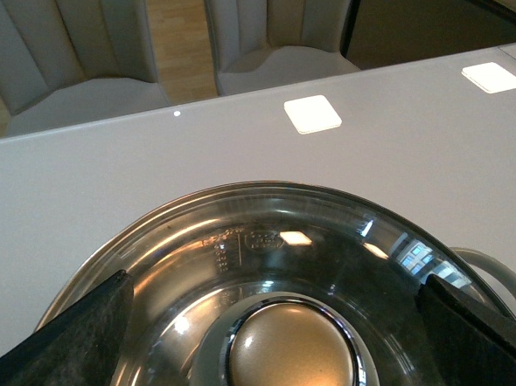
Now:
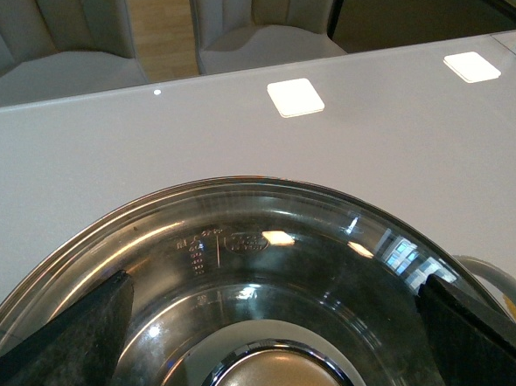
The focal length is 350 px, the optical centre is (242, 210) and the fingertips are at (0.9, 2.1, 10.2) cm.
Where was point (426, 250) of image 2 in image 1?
[431, 247]
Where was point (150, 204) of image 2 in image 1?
[174, 209]
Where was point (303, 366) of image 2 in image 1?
[314, 319]
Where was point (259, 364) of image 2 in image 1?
[273, 316]
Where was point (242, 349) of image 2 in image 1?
[258, 305]
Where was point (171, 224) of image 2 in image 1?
[194, 226]
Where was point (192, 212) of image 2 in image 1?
[213, 215]
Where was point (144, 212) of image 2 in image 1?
[169, 217]
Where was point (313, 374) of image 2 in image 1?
[322, 327]
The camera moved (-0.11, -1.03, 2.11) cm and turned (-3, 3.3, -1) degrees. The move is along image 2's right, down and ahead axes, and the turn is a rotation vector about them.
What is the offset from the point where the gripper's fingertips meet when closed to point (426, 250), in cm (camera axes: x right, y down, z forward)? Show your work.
Match in image 1: (431, 247)
Lens distortion: small
With the camera's turn undone = (431, 247) rotated by (3, -3.3, 1) degrees = (404, 231)
Parallax in x = 404 − 426 = -22 px
Pixels from centre = 404 − 242 = 162 px
Depth = (focal length × move right − pixels from centre × move ahead) / parallax = (350 × (-0.11) − 162 × 2.11) / (-22) = (-38.5 − 341.82) / (-22) = -380.32 / (-22) = 17.3 cm
Right of the camera = (x − centre x) × depth / focal length = (426 − 242) × 17.3 / 350 = 9.1 cm
Down from the camera = (y − centre y) × depth / focal length = (250 − 210) × 17.3 / 350 = 2.0 cm
Offset = (right, down, depth) − fingertips = (9.1, 2.0, 17.3) − (0.9, 2.1, 10.2) = (8.2, -0.1, 7.1) cm
If I closed now, would that point be between the fingertips? no
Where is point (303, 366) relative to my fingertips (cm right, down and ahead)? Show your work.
Match in image 1: (314, 319)
Lens distortion: small
With the camera's turn undone = (314, 319) rotated by (3, -3.3, 1) degrees = (291, 299)
Parallax in y = 299 − 366 = -67 px
Pixels from centre = 299 − 210 = 89 px
Depth = (focal length × move down − pixels from centre × move ahead) / parallax = (350 × (-1.03) − 89 × 2.11) / (-67) = (-360.5 − 187.79) / (-67) = -548.29 / (-67) = 8.2 cm
Right of the camera = (x − centre x) × depth / focal length = (303 − 242) × 8.2 / 350 = 1.4 cm
Down from the camera = (y − centre y) × depth / focal length = (366 − 210) × 8.2 / 350 = 3.7 cm
Offset = (right, down, depth) − fingertips = (1.4, 3.7, 8.2) − (0.9, 2.1, 10.2) = (0.5, 1.6, -2.0) cm
If I closed now, would that point be between the fingertips? yes
